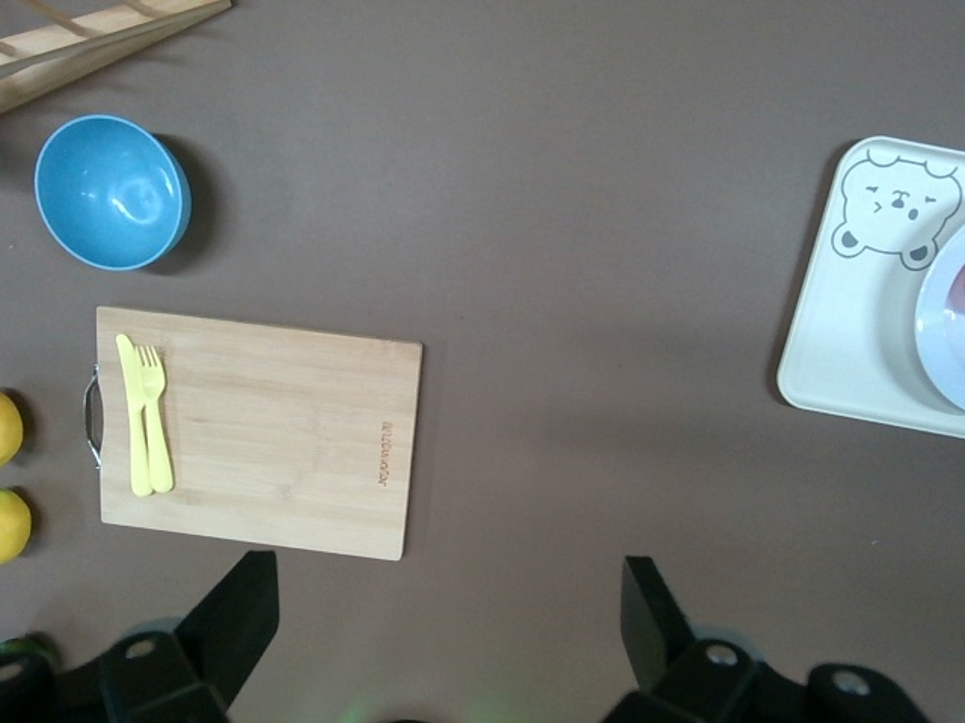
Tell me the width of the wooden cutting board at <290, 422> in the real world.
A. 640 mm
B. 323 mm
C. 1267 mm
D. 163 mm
B
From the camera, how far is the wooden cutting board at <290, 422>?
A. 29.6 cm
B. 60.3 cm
B
